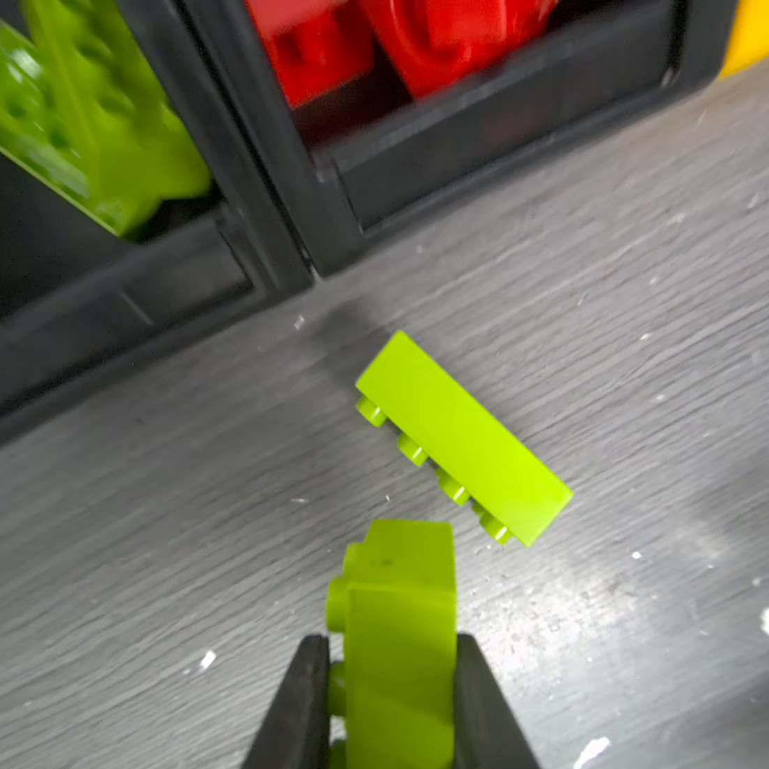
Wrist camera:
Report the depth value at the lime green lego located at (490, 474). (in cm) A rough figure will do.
about 13 cm
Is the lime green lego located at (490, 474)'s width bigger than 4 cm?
no
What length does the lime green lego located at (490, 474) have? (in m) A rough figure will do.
about 0.06 m
